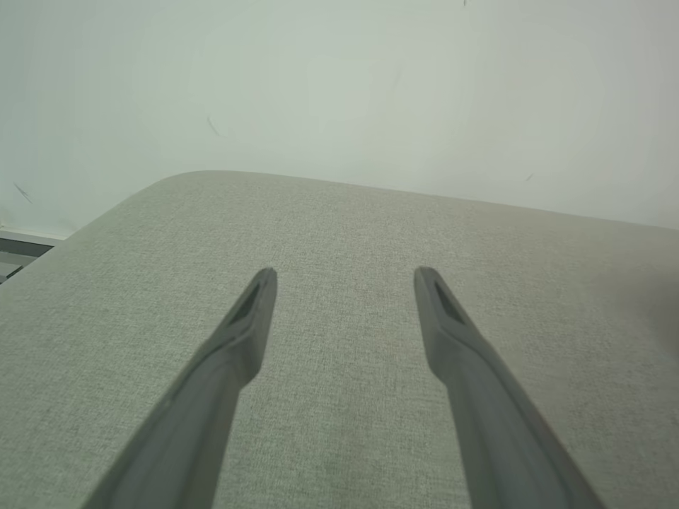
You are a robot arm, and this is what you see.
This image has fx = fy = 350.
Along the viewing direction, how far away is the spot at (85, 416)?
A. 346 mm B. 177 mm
B

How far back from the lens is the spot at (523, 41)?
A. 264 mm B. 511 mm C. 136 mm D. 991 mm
B

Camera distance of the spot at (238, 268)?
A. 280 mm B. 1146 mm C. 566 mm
A

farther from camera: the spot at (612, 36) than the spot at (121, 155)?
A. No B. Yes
A

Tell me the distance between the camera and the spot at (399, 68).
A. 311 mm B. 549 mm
B

